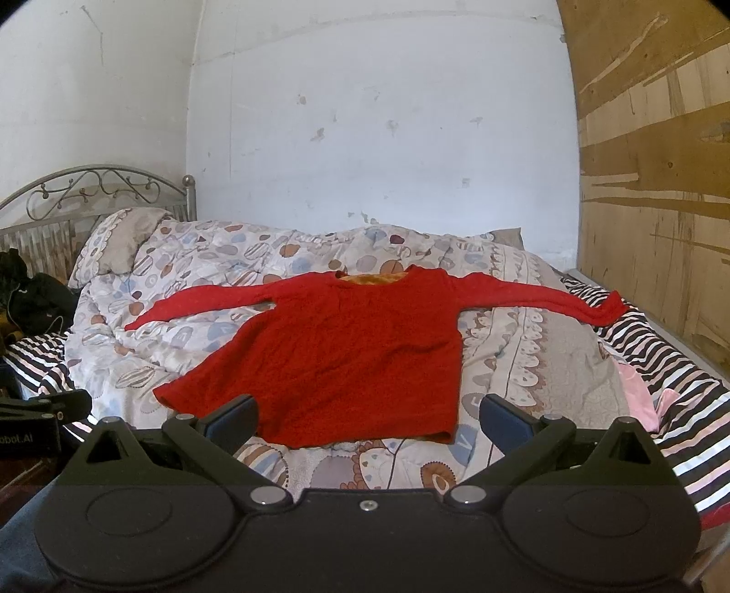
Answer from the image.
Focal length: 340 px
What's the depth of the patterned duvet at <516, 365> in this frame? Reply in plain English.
The patterned duvet at <516, 365> lies at roughly 0.411 m from the camera.
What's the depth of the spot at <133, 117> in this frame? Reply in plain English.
The spot at <133, 117> lies at roughly 1.370 m from the camera.
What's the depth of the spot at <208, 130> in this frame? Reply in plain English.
The spot at <208, 130> lies at roughly 1.814 m from the camera.
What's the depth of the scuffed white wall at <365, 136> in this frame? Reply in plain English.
The scuffed white wall at <365, 136> lies at roughly 1.631 m from the camera.
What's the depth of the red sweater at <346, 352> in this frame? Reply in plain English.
The red sweater at <346, 352> lies at roughly 0.475 m from the camera.
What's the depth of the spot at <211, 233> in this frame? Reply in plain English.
The spot at <211, 233> lies at roughly 1.055 m from the camera.
